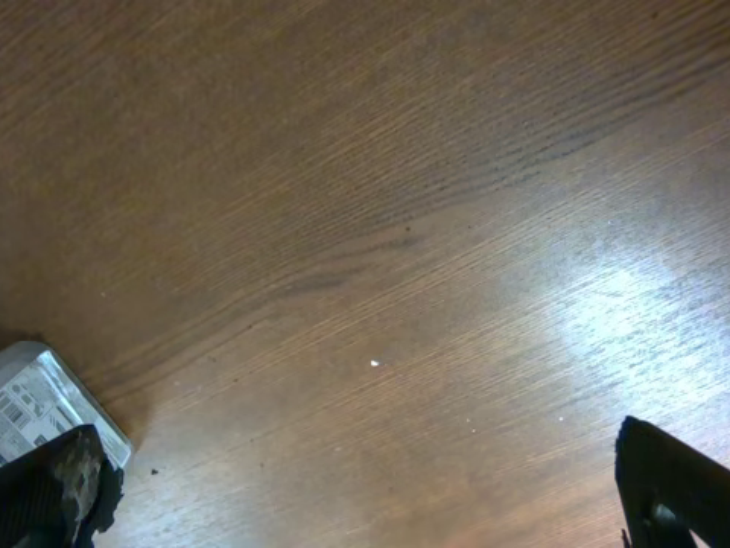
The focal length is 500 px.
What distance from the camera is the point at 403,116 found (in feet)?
0.869

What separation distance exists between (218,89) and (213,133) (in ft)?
0.076

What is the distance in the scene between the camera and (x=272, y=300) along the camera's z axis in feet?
0.991

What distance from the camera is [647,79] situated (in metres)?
0.262

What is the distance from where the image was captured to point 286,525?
370 mm

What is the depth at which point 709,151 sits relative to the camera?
0.276m

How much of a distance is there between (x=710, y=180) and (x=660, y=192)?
27mm

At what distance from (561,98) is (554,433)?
217 mm

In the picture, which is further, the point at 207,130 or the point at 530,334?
the point at 530,334

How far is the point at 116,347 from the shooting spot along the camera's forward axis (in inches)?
12.26

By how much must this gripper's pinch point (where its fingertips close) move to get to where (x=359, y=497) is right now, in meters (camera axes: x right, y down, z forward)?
(0.000, 0.128, 0.265)

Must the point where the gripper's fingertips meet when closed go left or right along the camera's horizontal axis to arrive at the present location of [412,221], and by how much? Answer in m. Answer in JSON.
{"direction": "right", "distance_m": 0.032}

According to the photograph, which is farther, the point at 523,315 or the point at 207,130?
the point at 523,315

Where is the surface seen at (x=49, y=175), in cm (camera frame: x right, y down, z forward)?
(-18.0, -5.6, 27.1)

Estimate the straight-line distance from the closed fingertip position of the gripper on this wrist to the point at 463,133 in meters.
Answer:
0.214

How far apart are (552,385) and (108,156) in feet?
1.004

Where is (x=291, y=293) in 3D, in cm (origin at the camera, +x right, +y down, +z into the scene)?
(-4.5, 1.2, 30.0)

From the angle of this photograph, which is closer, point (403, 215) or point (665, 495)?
point (665, 495)

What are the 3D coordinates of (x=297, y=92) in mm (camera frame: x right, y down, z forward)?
(-36, -96, 258)

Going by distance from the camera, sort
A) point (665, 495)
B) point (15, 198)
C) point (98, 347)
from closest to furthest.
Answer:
point (665, 495), point (15, 198), point (98, 347)

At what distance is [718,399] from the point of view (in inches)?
13.15

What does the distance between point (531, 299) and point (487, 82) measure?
0.425 ft

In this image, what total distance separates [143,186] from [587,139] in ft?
0.813

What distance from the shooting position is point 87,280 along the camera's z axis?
0.294 metres

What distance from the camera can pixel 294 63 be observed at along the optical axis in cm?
25.3

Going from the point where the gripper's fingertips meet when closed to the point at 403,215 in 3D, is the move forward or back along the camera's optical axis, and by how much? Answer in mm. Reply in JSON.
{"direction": "forward", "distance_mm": 190}

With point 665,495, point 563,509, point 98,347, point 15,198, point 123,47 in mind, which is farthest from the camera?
point 563,509
